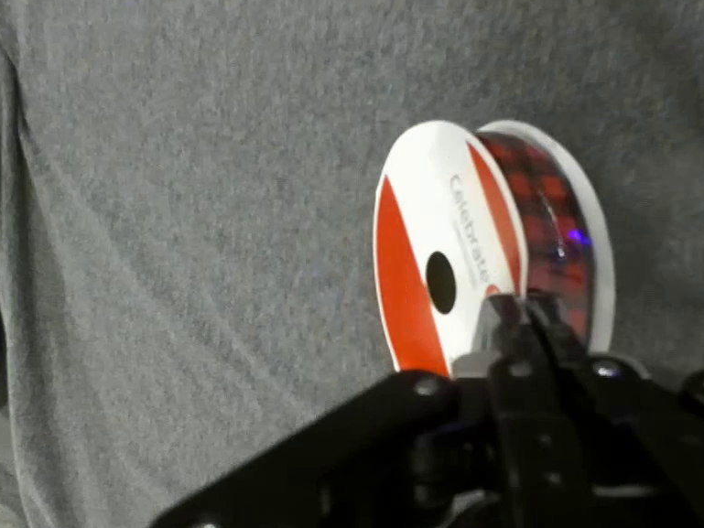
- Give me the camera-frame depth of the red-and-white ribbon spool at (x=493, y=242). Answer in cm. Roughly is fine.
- About 17 centimeters.
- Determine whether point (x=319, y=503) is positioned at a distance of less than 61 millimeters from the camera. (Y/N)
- N
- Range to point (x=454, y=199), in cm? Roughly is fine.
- About 18 centimeters.
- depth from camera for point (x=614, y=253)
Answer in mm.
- Approximately 225 millimeters.
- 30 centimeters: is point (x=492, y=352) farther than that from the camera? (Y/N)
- N
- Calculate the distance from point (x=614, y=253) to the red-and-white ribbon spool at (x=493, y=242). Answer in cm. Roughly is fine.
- Looks like 8 centimeters.
